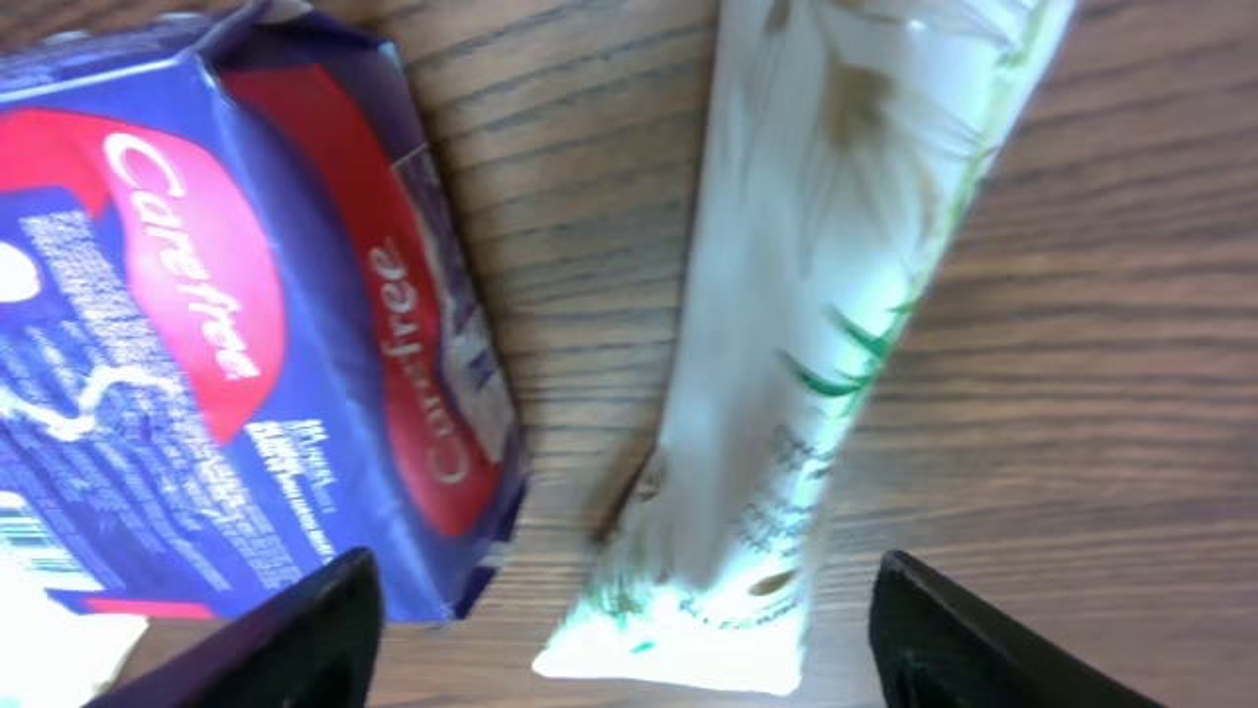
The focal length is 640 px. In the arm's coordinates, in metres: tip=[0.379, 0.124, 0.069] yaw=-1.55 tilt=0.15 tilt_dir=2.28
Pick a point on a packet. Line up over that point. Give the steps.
Packet: pixel (260, 412)
Where the gripper would land: (660, 340)
Offset right in the picture ~ -0.069 m
Offset up in the picture ~ 0.010 m (measured in the arm's xy plane; from this camera angle, the point appears below the landing spot)
Picture right, in the arm's axes = (cos(yaw), sin(yaw)) = (cos(-1.55), sin(-1.55)) = (0.021, -1.000)
Picture up, in the arm's axes = (-sin(yaw), cos(yaw)) = (1.000, 0.021)
Move = offset right * picture right + offset up * picture up = -0.069 * (0.021, -1.000) + 0.010 * (1.000, 0.021) = (0.009, 0.069) m
New position = tip + move = (0.379, 0.124) + (0.009, 0.069) = (0.388, 0.193) m
Length of the move = sqrt(0.009**2 + 0.069**2) = 0.070 m
Lined up already (within 0.02 m)? 0.070 >= 0.02, so no
